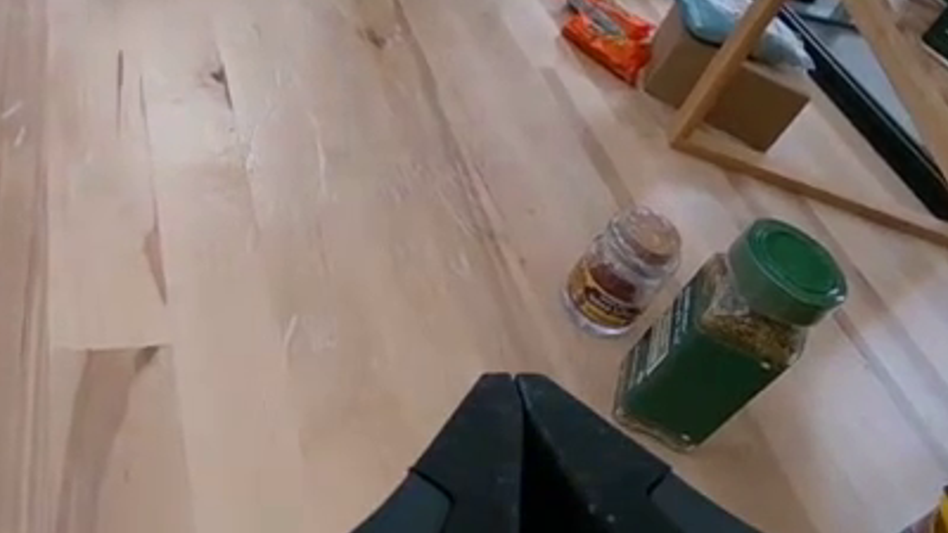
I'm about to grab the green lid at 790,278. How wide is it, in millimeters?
~42 millimeters
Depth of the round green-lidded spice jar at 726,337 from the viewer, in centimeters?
~30.2 centimeters
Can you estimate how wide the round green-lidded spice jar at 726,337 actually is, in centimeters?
~5.0 centimeters
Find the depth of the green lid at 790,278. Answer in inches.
~11.3 inches
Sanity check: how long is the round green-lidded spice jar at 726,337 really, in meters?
~0.110 meters
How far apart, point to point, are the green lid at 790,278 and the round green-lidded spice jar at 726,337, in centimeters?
~3.3 centimeters
